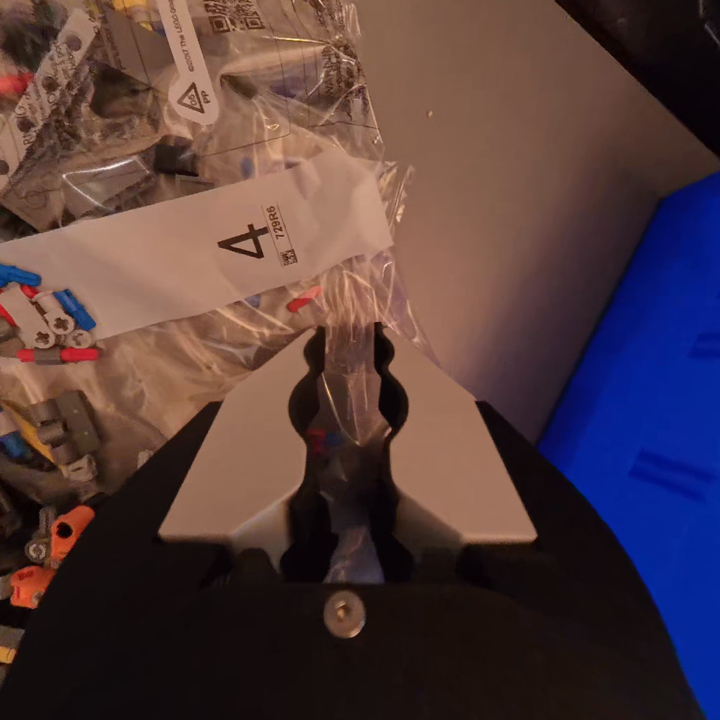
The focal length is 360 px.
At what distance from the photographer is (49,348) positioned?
0.414 feet

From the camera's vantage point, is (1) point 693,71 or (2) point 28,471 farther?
(1) point 693,71

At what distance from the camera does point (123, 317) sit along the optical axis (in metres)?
0.132

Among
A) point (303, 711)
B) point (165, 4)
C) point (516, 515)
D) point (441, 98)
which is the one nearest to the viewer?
point (303, 711)

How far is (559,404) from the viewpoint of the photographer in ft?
0.597

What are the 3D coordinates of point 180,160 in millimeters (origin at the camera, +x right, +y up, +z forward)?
(-65, 72, 129)

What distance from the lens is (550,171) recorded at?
17.3cm

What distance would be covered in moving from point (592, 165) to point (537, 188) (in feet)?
0.102

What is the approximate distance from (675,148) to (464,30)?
12.1cm

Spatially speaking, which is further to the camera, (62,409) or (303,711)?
(62,409)

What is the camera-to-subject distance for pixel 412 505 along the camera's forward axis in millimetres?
68

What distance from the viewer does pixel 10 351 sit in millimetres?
123

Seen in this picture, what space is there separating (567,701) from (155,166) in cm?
17.0

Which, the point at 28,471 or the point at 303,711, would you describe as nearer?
the point at 303,711

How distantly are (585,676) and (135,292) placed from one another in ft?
0.507

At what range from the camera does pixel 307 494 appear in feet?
0.235

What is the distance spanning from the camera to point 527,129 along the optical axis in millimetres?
170

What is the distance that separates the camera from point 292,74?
13.6 cm

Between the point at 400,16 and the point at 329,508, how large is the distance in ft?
0.696

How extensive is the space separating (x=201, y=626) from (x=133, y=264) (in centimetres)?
12.5

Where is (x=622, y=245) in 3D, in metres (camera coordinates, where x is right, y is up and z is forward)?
(0.130, 0.056, 0.184)

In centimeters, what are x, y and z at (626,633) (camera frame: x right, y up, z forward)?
(3.8, -3.9, 5.2)

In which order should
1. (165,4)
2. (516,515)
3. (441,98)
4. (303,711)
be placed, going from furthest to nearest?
(441,98) > (165,4) > (516,515) > (303,711)
